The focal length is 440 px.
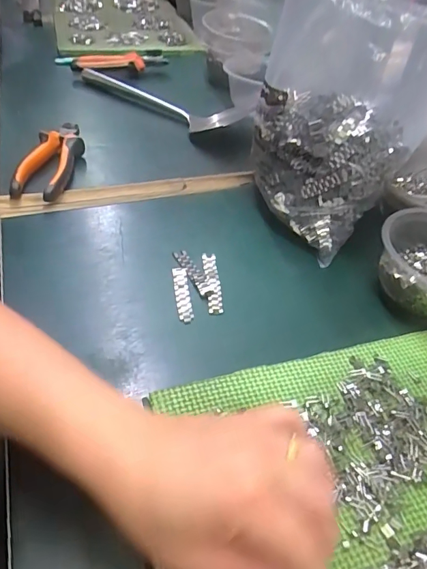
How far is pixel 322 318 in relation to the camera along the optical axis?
1.418ft

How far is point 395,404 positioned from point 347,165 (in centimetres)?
22.2

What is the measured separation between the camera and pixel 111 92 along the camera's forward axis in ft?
2.251

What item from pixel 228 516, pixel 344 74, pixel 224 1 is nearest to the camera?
pixel 228 516

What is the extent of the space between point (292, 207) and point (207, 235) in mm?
93

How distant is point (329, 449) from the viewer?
11.98 inches

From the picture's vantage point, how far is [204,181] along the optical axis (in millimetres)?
541

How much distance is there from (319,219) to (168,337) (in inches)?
7.95

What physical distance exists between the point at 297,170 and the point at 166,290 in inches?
7.02

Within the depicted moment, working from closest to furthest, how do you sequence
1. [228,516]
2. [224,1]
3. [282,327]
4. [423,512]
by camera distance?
[228,516] → [423,512] → [282,327] → [224,1]

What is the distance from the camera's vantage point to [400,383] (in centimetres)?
34.9

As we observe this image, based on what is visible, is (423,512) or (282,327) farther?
(282,327)

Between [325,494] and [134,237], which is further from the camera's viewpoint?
[134,237]

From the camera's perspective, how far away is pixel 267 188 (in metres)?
0.474

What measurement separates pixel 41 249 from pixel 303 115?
0.290 m

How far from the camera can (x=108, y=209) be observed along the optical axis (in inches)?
18.89

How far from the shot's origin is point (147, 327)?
0.377 meters

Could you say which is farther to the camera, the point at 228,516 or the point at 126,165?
the point at 126,165

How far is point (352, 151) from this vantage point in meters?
0.414

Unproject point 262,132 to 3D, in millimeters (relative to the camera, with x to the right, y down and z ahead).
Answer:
(51, -158, 455)

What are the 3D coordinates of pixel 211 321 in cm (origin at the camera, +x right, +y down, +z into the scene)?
(-0.2, 3.3, 39.0)

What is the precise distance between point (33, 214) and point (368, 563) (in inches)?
16.81

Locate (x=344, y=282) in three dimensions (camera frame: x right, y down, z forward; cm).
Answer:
(13.6, -0.2, 45.6)
